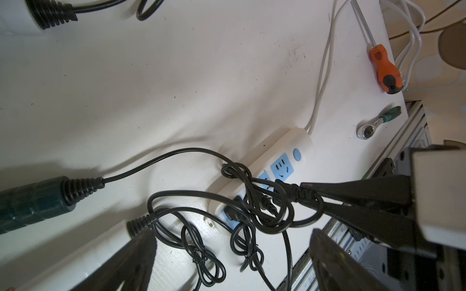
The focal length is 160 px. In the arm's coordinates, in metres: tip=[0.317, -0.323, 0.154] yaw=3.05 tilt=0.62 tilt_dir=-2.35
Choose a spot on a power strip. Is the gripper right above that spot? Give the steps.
Power strip: at (284, 163)
Going straight down, the gripper lands at: (190, 185)
Error right in the image ≈ 0.131 m
Error up in the image ≈ 0.024 m
Image right, in the arm's axes = (cos(yaw), sin(yaw)) = (cos(3.05), sin(3.05)) = (-0.996, 0.091)
Image up, in the arm's axes = (-sin(yaw), cos(yaw)) = (-0.091, -0.996)
Move = error right * image right + error up * image up = 0.131 * (-0.996, 0.091) + 0.024 * (-0.091, -0.996) = (-0.133, -0.012) m
New position = tip + move = (0.317, -0.323) + (-0.133, -0.012) = (0.184, -0.335) m
Length of the move = sqrt((-0.133)^2 + (-0.012)^2) = 0.134 m
Lined up (within 0.02 m)? 0.134 >= 0.02, so no
